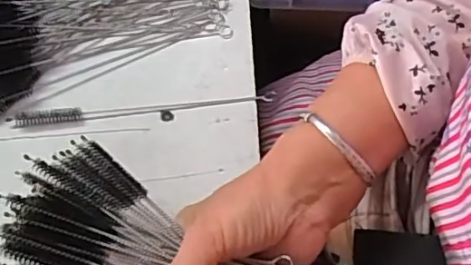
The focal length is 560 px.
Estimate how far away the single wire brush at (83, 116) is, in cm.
41.1
